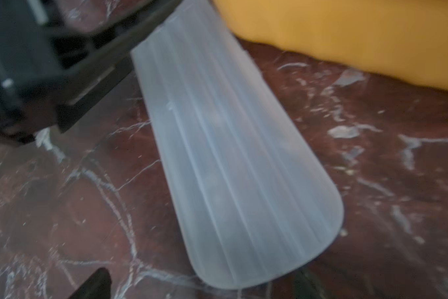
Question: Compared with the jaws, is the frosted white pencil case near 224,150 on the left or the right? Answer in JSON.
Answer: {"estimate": "right"}

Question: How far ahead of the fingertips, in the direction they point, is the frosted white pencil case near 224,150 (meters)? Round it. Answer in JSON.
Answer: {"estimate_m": 0.06}

